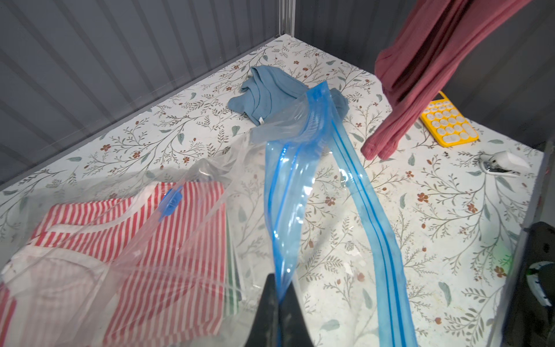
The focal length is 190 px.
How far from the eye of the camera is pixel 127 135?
1.407 ft

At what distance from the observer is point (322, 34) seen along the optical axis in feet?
2.02

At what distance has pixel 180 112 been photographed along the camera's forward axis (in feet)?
1.52

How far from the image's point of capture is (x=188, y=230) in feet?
0.95

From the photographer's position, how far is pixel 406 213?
328 mm

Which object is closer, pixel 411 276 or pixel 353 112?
pixel 411 276

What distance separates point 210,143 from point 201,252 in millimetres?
216

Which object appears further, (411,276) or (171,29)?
(171,29)

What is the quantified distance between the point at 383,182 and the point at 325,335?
0.25m

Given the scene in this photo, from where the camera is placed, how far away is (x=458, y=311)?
25.8cm

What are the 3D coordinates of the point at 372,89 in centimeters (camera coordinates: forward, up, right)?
(49.7, 19.9, 24.3)

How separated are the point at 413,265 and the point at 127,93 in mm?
660

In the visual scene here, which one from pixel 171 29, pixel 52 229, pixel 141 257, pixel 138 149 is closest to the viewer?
pixel 141 257

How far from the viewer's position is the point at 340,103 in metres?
0.43

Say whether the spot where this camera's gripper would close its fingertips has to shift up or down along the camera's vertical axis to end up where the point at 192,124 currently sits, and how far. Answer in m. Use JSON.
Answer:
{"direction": "up", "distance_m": 0.152}

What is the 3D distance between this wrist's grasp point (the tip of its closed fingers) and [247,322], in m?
0.20

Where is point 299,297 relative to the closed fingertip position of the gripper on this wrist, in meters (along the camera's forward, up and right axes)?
(0.173, -0.111, 0.031)

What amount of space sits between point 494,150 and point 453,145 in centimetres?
7.6

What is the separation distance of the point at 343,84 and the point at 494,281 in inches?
17.76

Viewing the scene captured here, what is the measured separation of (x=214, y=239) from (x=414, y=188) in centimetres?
35.0

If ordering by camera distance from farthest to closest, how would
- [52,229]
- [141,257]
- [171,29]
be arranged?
[171,29] > [52,229] > [141,257]

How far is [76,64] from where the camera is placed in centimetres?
37.7

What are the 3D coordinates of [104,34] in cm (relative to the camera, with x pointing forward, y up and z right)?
(38.2, 25.4, -34.0)

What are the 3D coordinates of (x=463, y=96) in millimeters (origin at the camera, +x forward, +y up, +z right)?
(457, 168, 436)

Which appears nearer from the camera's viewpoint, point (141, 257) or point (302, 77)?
point (141, 257)

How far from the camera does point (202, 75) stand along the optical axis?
0.55 m

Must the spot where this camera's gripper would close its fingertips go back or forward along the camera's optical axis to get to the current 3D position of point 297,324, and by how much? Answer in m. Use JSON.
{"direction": "back", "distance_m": 0.030}
